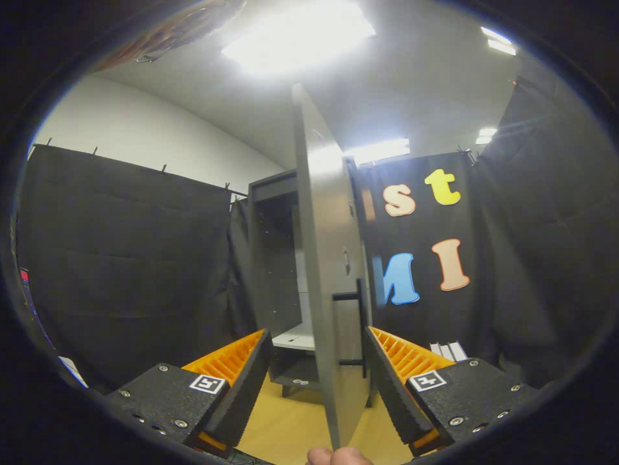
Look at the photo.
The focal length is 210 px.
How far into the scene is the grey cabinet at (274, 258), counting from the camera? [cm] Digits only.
75.1
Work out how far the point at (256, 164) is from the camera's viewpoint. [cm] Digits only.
259.3
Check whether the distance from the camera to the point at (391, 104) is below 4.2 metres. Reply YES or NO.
YES.
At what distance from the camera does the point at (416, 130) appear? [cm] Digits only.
211.5
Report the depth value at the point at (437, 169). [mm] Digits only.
996
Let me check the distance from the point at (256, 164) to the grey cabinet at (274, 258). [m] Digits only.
2.234
